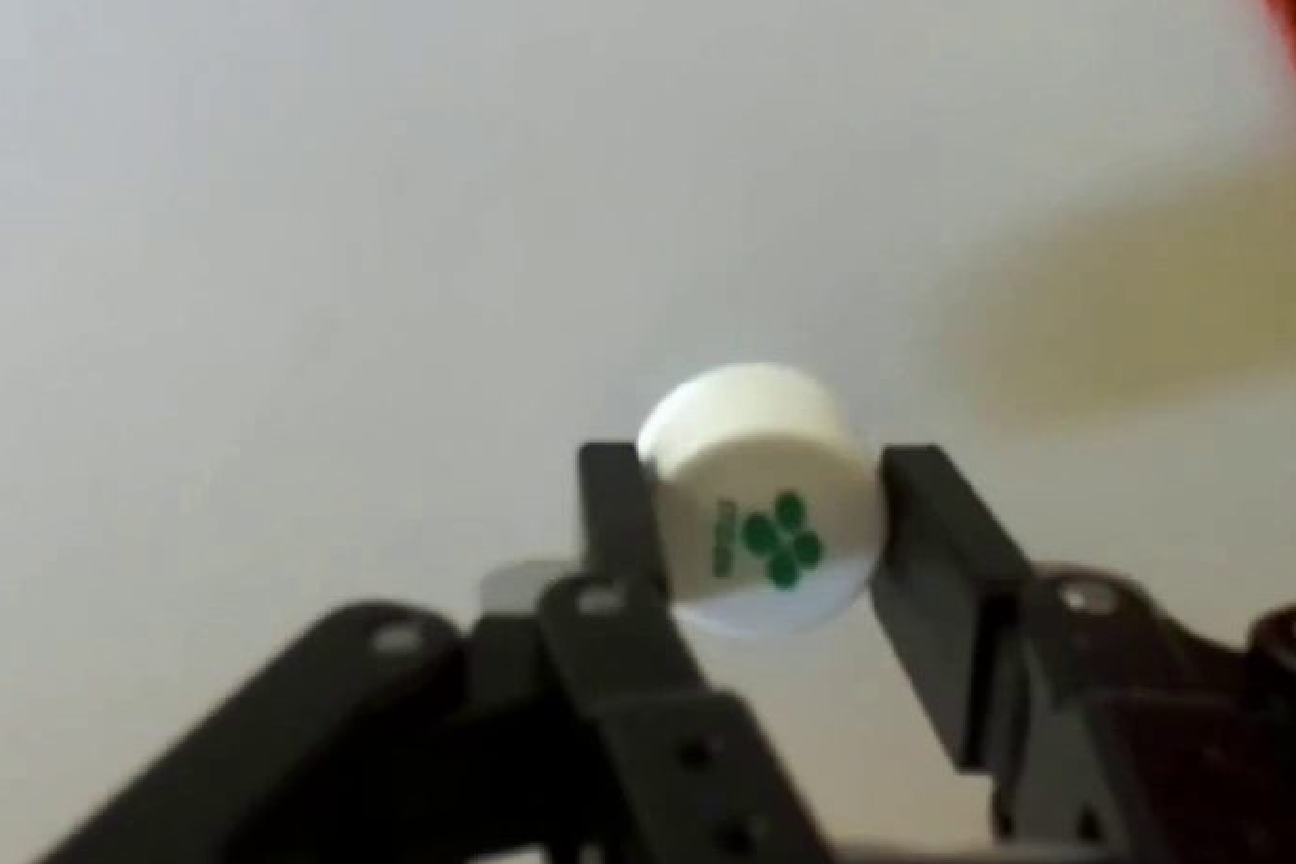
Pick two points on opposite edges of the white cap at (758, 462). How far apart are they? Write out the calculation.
Actual size ≈ 3.2 cm
Edge pixels: (735, 365), (796, 622)
Size in the image = √((796 - 735)² + (622 - 365)²) = 264 px
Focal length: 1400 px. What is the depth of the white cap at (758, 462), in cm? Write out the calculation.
Depth = focal length × actual size / size in the image = 1400 × 3.2 / 264 = 17.0 cm
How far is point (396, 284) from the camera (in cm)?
18.4
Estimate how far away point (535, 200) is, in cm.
17.9
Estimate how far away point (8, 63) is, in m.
0.174
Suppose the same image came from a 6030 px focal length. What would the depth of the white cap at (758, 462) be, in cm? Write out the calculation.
Depth = focal length × actual size / size in the image = 6030 × 3.2 / 264 = 73.1 cm
